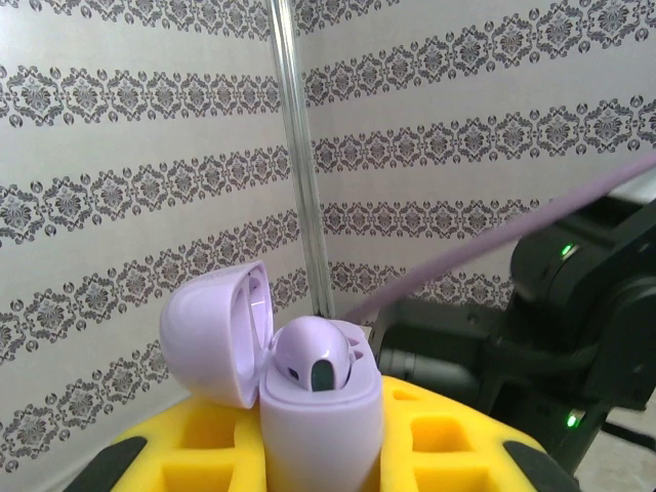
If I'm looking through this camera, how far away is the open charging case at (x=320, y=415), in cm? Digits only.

6.2

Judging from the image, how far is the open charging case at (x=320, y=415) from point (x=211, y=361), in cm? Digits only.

2.0

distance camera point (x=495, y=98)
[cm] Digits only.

61.2

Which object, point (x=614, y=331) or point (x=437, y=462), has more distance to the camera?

point (x=614, y=331)

